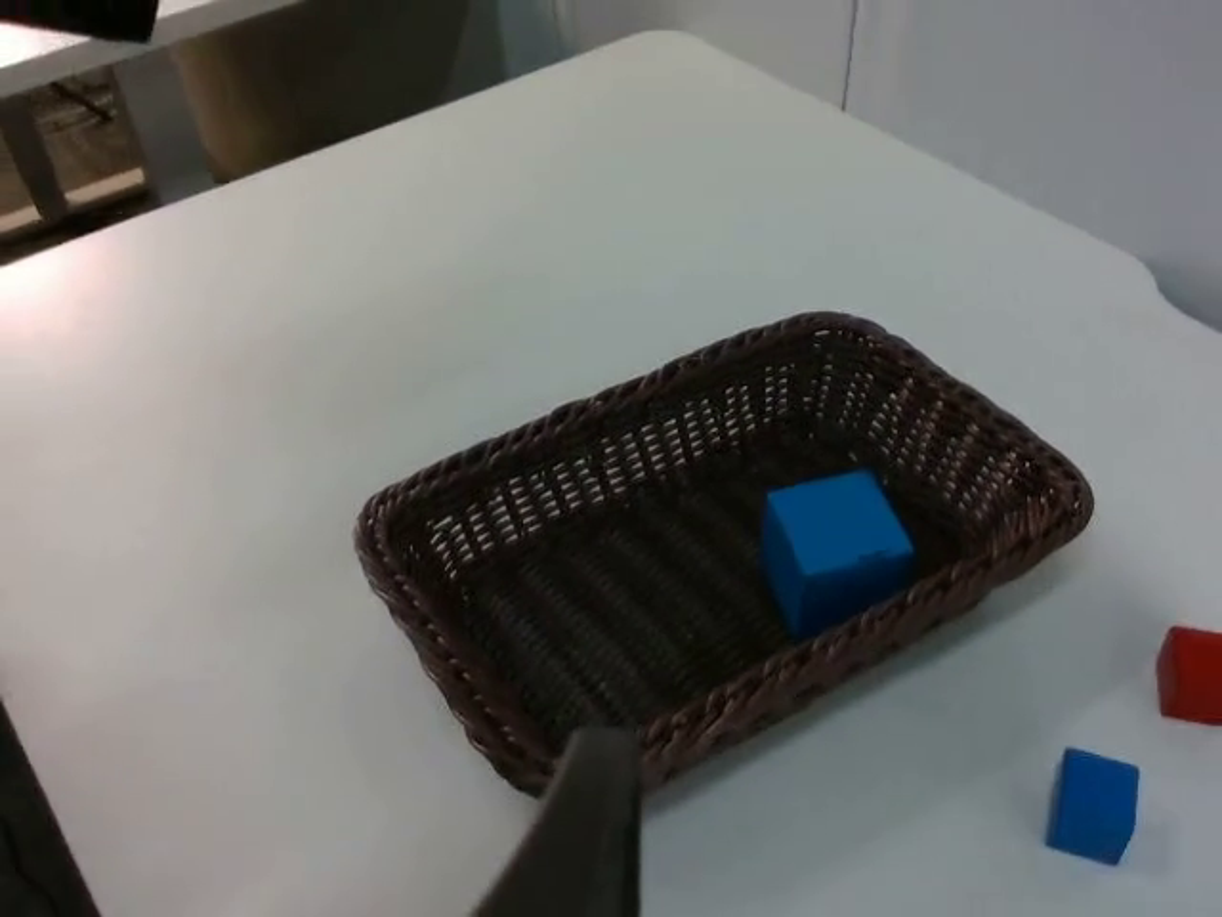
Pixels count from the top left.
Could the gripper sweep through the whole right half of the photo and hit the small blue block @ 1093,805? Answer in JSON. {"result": "yes"}
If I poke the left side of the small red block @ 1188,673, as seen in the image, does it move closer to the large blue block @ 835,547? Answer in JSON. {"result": "no"}
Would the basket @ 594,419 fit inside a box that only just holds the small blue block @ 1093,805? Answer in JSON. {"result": "no"}
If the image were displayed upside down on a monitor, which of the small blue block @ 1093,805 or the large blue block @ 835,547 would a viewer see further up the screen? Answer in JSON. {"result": "the small blue block"}
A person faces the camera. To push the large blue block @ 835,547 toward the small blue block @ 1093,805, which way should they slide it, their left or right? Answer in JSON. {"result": "left"}
